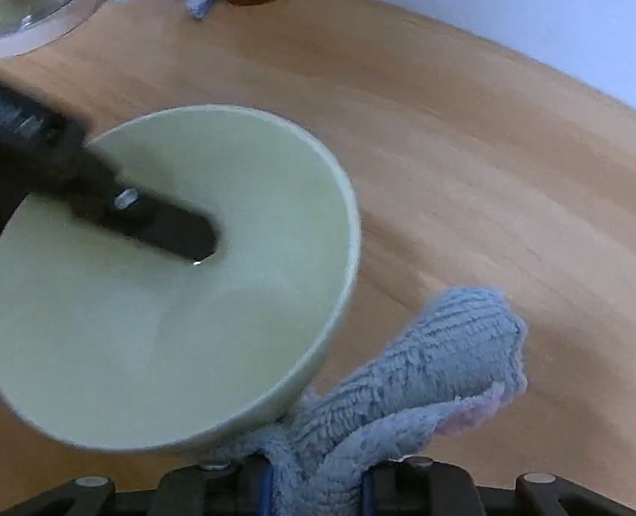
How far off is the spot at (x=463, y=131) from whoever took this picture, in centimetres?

The camera is 36.5 centimetres from the spot at (x=463, y=131).

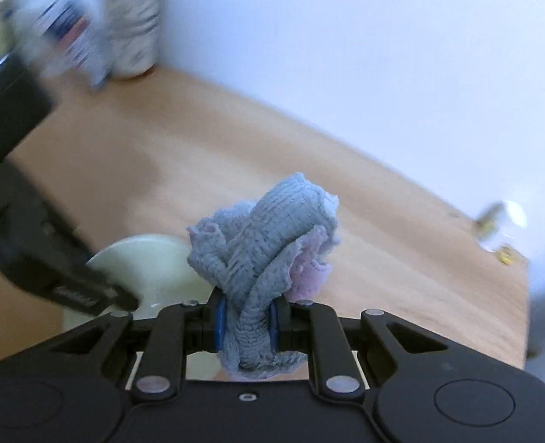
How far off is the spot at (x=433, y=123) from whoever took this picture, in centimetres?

The camera is 44.2 centimetres from the spot at (x=433, y=123).

